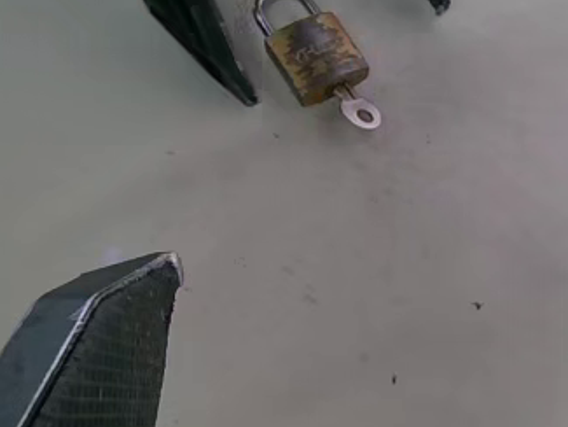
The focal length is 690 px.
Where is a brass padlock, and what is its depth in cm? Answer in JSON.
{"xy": [322, 63], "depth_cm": 20.6}
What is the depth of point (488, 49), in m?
0.233
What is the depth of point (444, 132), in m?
0.219
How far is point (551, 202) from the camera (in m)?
0.210
